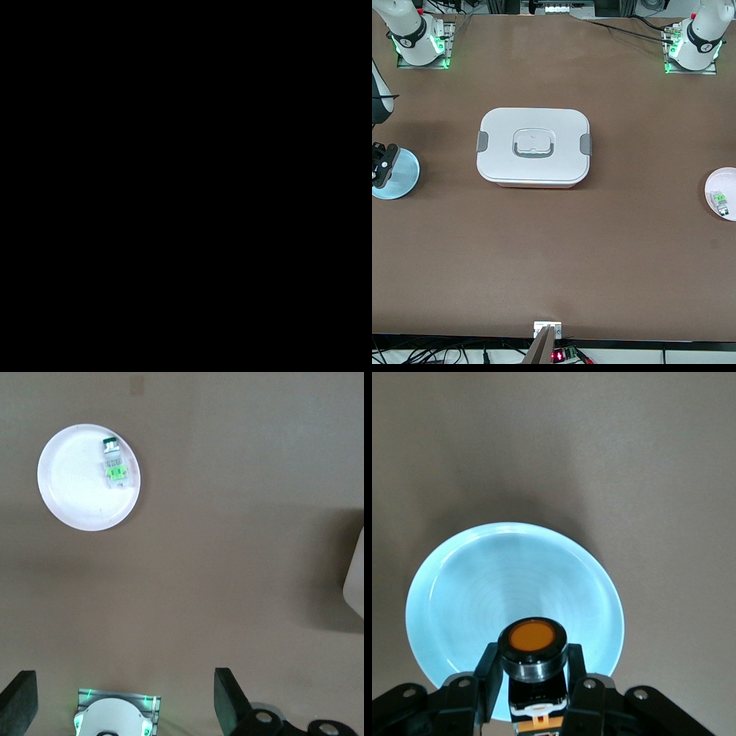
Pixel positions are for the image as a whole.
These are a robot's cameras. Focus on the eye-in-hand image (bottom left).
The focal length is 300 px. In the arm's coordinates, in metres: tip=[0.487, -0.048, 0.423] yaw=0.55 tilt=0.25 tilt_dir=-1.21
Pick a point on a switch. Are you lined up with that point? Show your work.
Switch: at (114, 464)
Spot straight below the gripper: (151, 519)
Error right in the picture: about -0.061 m
Error up in the picture: about 0.101 m
Picture right, in the arm's axes = (cos(yaw), sin(yaw)) = (cos(0.55), sin(0.55)) = (0.853, 0.523)
Picture up, in the arm's axes = (-sin(yaw), cos(yaw)) = (-0.523, 0.853)
Move = error right * picture right + error up * picture up = -0.061 * (0.853, 0.523) + 0.101 * (-0.523, 0.853) = (-0.105, 0.054) m
Goal = tip + move = (0.487, -0.048) + (-0.105, 0.054) = (0.382, 0.006) m
Length of the move = sqrt((-0.105)^2 + 0.054^2) = 0.118 m
Lined up (within 0.02 m)? 0.118 >= 0.02, so no
